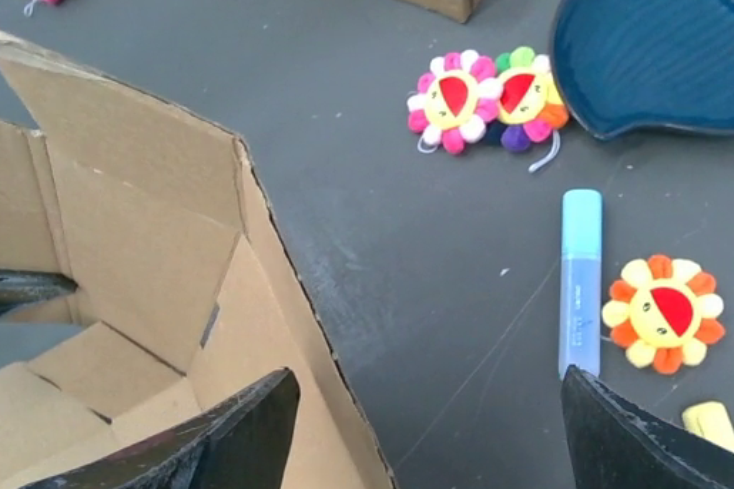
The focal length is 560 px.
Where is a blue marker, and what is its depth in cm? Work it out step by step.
Position in the image: (579, 282)
Edge pixels: (561, 284), (602, 285)
Apparent size = √((602 - 561)² + (285 - 284)²) = 41 px
Actual size ≈ 2.4 cm
Distance from the camera = focal length · actual size / apparent size = 560 · 2.4 / 41 = 32.8 cm
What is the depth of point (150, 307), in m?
0.252
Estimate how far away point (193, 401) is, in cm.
32.5
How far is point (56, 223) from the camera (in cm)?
20.6
